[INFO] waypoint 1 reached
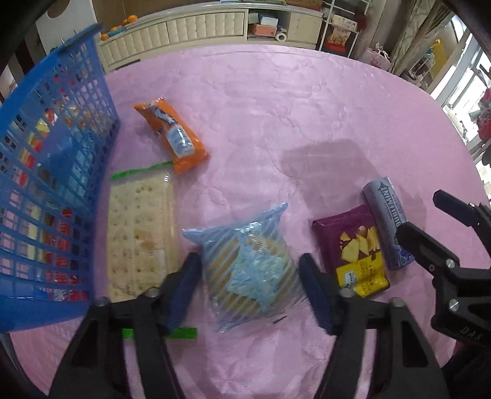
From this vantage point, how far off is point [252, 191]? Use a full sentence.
The distance between the lens and point [252, 191] is 13.2 cm.
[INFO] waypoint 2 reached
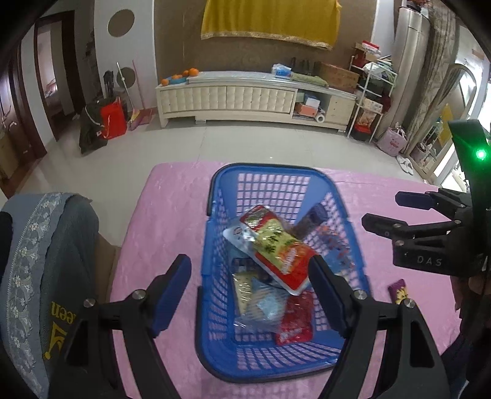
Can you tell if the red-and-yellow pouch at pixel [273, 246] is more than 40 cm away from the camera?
No
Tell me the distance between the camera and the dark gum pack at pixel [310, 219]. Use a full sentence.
The camera is separated from the dark gum pack at pixel [310, 219] by 26.7 cm.
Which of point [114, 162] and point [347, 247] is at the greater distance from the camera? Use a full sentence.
Out of point [114, 162] and point [347, 247], the one further from the camera is point [114, 162].
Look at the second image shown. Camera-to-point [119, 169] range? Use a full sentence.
Relative to the camera, point [119, 169] sits at a depth of 103.4 cm.
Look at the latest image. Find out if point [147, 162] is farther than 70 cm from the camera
Yes
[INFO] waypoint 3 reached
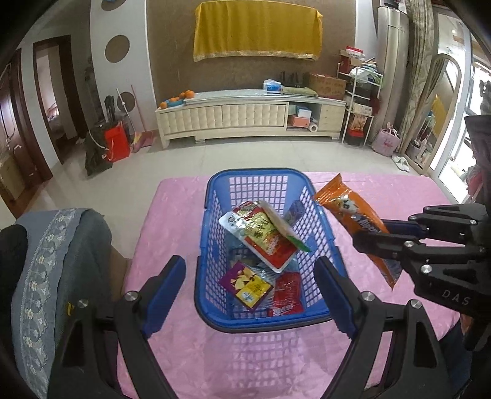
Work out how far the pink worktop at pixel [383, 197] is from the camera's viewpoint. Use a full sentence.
Seen from the camera, the pink worktop at pixel [383, 197] lies at a depth of 46.4 cm.
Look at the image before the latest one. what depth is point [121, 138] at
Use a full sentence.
The range from the camera to point [121, 138] is 126.7 cm.
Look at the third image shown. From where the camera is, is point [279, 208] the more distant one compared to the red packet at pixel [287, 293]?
Yes
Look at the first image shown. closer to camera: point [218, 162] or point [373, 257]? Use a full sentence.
The nearer to the camera, of point [218, 162] and point [373, 257], is point [373, 257].
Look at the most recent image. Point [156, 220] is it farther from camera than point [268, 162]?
No
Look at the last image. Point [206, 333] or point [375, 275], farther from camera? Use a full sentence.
Depth comparison of point [206, 333] and point [375, 275]: the farther is point [375, 275].
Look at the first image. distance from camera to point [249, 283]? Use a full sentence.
The estimated depth of point [249, 283] from the camera is 9.3 cm.
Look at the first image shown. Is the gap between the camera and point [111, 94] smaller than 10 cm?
No
